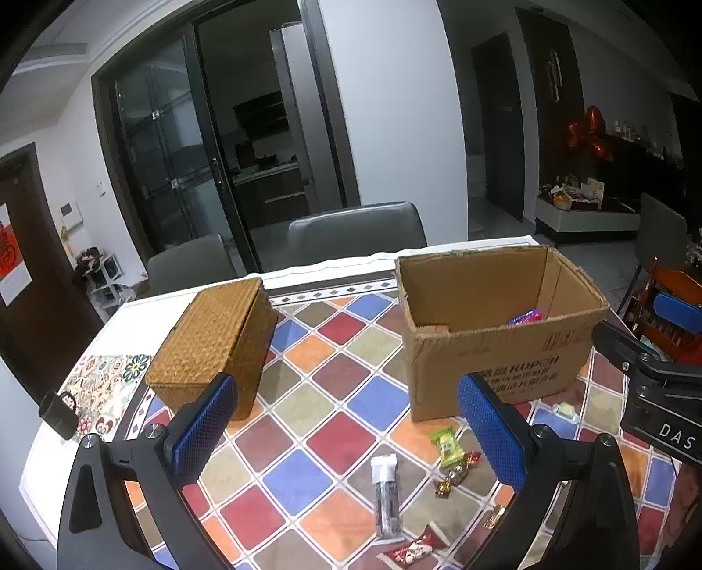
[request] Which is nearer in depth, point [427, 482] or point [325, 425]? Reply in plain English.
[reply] Of point [427, 482] and point [325, 425], the one in front from the camera's view is point [427, 482].
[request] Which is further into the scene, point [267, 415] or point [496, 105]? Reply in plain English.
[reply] Measured from the camera, the farther of point [267, 415] and point [496, 105] is point [496, 105].
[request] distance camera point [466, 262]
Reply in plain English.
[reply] Point [466, 262] is at a depth of 12.7 inches.
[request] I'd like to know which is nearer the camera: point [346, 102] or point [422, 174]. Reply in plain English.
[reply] Of point [346, 102] and point [422, 174], the shallower in depth is point [346, 102].
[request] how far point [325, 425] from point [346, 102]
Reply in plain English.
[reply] Point [325, 425] and point [346, 102] sit about 51.2 inches from each other.
